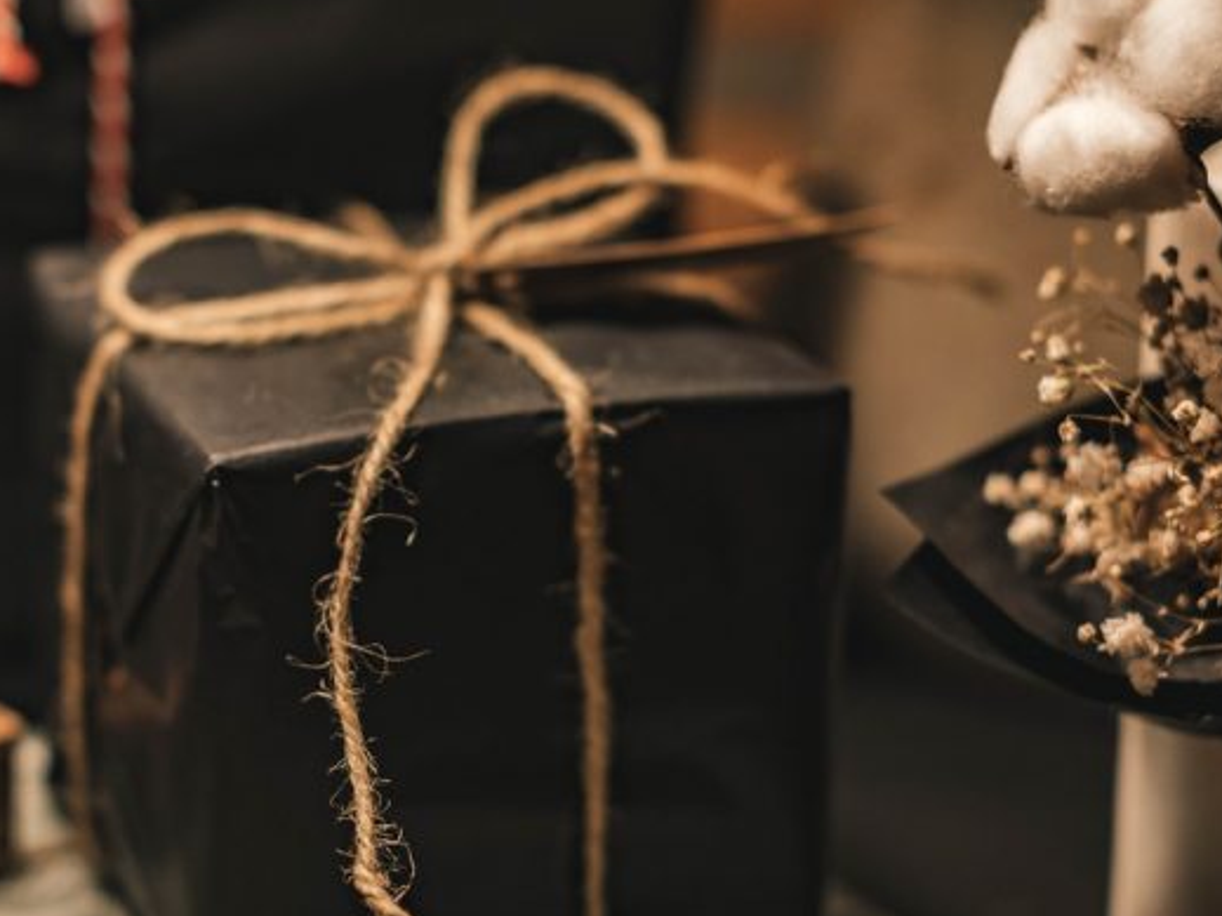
Input: If you measured from the camera, how much farther would the surface at <1006, 787> be than the jute twine bow at pixel <434, 321>?
A. 12.6 cm B. 6.4 cm
Output: A
Input: Tell me how far it is between the black gift box with twine bow at pixel <443, 641> and the jute twine bow at pixel <434, 321>.
A. 2.9 cm B. 11.5 cm C. 22.8 cm D. 5.8 cm
Output: D
Input: Estimate depth: the black gift box with twine bow at pixel <443, 641>.
A. 24.3 cm B. 110.0 cm C. 66.5 cm D. 40.2 cm
Output: C
Input: Where along the depth axis is the surface at <603, 636>, counting from the camera?
A. 145.5 cm B. 67.5 cm C. 313.7 cm
Output: B
Input: the depth at the surface at <1213, 29>?
A. 59.5 cm B. 101.8 cm
Output: A
Input: Please report the distance between the lens and the surface at <450, 653>.
A. 66.6 cm B. 551.6 cm C. 272.6 cm D. 134.7 cm
Output: A
Input: Between the surface at <1006, 787> and the surface at <603, 636>, what's the distance?
A. 16.6 cm B. 9.6 cm
Output: A
